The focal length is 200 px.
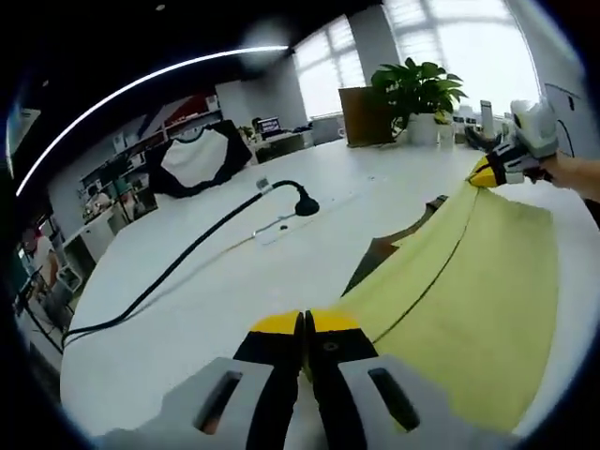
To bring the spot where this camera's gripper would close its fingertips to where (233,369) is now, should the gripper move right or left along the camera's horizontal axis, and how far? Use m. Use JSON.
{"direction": "left", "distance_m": 0.023}

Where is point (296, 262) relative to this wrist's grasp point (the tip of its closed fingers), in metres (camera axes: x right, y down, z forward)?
(-0.008, -0.008, 0.082)

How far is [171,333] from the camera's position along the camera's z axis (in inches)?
5.33

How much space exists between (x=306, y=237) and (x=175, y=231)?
12.13 inches

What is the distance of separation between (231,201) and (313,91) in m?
3.756

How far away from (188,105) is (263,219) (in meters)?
5.102

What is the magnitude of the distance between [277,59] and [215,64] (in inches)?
58.23

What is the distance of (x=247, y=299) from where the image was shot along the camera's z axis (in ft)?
0.555

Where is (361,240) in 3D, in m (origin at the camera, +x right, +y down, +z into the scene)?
(0.061, 0.020, 0.215)

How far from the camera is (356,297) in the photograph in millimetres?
140

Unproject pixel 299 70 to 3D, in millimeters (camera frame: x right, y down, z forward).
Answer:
(-157, -3147, 3204)

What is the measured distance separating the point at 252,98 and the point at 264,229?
524.5cm

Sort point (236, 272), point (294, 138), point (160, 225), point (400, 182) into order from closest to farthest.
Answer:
point (236, 272)
point (400, 182)
point (160, 225)
point (294, 138)

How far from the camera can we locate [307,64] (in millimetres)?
2933

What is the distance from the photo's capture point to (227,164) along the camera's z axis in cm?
76.3

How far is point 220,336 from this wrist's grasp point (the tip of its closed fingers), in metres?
0.084

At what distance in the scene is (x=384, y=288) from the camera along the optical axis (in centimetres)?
14.1

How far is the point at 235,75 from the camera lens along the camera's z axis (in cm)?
379.2

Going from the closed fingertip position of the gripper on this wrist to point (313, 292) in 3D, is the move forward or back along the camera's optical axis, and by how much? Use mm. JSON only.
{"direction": "forward", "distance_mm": 41}

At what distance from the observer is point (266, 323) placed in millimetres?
87

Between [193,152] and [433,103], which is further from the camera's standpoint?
[193,152]

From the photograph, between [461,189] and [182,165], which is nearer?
[461,189]

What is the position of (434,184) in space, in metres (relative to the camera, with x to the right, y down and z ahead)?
(0.239, -0.072, 0.309)

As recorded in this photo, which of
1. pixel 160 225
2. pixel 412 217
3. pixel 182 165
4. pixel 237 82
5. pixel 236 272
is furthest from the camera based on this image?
pixel 237 82

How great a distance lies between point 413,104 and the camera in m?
0.566

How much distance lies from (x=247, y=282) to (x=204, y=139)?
812 mm

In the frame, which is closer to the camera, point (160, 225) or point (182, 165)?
point (160, 225)
